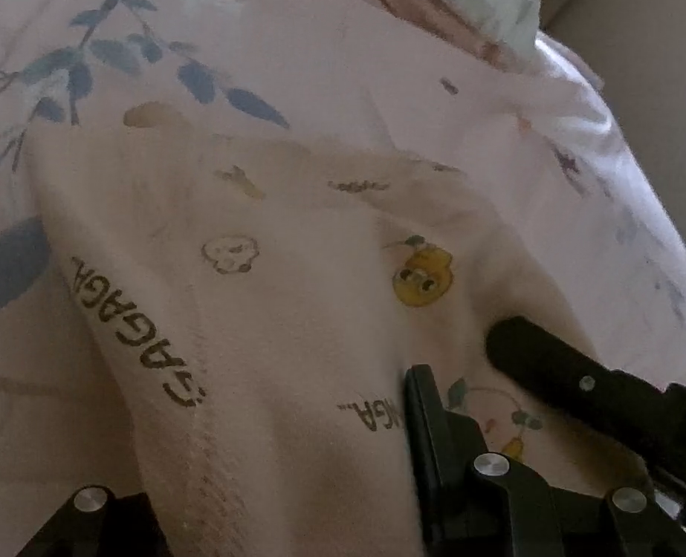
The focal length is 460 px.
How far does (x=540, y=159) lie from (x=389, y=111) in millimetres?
206

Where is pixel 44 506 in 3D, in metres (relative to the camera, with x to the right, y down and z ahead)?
(-0.074, 0.057, 0.086)

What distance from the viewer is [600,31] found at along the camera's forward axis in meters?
1.217

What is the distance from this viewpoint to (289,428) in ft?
0.281

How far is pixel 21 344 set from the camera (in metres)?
0.106

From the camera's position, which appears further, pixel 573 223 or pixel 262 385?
pixel 573 223

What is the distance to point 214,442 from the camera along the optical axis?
0.075 meters

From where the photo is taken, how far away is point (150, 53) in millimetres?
212

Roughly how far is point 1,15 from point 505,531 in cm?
30.4

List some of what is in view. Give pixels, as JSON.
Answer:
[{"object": "small pale pink garment", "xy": [295, 273]}]

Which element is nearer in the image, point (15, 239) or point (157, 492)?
point (157, 492)

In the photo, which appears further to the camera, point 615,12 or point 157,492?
point 615,12

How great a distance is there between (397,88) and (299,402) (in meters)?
0.287

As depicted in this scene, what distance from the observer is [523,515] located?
6.7 cm

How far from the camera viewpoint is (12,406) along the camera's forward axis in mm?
95

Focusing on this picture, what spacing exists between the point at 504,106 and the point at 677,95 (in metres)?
1.033

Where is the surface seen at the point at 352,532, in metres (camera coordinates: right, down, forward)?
(0.001, 0.048, 0.077)

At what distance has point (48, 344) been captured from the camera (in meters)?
0.111
